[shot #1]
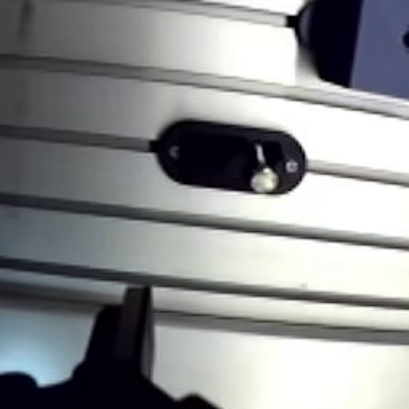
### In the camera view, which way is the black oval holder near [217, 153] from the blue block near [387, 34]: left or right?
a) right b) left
b) left

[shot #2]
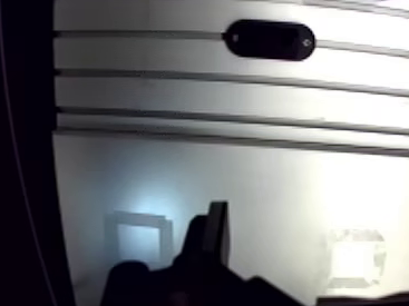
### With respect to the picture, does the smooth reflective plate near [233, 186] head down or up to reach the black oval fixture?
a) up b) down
a) up

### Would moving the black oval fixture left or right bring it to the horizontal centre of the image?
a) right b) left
b) left

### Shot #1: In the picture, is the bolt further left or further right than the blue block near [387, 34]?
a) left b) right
a) left

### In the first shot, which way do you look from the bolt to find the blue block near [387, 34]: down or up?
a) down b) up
b) up

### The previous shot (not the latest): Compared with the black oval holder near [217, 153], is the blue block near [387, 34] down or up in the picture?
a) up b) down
a) up

